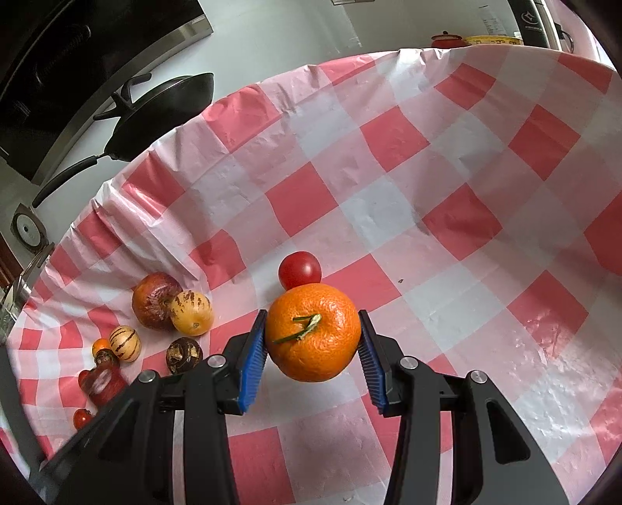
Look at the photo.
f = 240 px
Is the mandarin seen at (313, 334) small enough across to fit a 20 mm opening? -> nope
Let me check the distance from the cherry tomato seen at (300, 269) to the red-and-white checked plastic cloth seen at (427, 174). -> roughly 147 mm
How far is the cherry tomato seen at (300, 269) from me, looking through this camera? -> roughly 192 mm
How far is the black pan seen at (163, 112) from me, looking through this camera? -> roughly 324 mm
